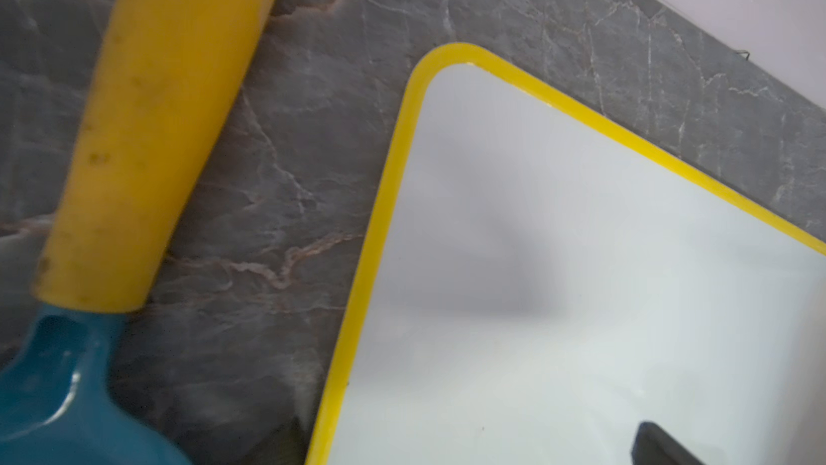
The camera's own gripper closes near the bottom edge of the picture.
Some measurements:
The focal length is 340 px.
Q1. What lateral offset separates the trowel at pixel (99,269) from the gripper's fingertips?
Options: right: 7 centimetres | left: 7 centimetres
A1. left: 7 centimetres

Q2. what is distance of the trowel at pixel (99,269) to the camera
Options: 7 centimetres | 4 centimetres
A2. 7 centimetres

